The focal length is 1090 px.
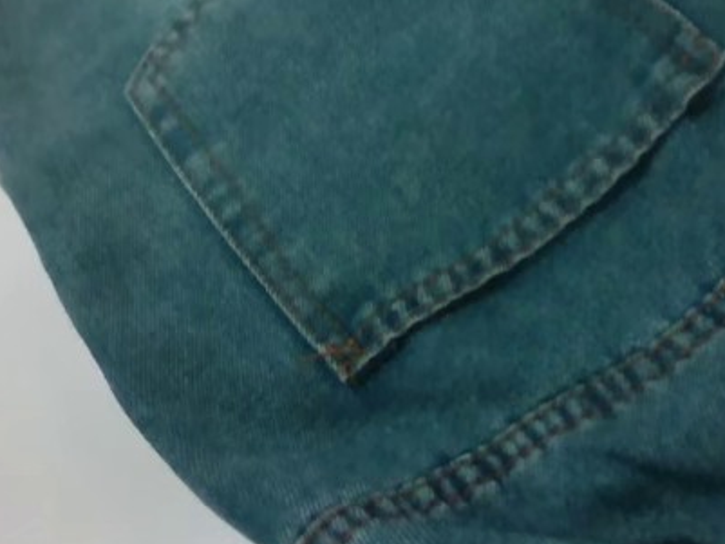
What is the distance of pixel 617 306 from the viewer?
0.229 meters

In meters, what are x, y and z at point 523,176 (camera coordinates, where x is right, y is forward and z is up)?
(0.037, 0.247, 0.022)

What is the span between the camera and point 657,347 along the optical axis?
221mm

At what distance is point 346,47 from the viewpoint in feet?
0.908

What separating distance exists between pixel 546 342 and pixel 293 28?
4.36 inches

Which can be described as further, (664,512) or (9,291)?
(9,291)

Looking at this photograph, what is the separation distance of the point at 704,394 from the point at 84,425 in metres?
0.139

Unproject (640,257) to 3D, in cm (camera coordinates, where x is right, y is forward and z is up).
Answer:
(6.0, 23.2, 0.3)

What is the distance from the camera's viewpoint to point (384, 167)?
25.8 cm

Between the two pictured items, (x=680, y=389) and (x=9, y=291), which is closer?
(x=680, y=389)

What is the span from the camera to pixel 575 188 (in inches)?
9.50

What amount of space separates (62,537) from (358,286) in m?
0.086

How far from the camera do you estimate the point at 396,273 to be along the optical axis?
0.807ft

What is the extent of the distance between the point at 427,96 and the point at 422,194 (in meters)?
0.027

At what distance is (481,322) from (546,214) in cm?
2.8

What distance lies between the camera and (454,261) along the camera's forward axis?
0.243m

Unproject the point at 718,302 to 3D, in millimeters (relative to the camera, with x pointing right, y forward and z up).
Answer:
(73, 221, -6)

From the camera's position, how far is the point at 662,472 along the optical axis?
0.212 m

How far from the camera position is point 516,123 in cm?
25.3

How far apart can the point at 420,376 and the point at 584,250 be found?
0.045m
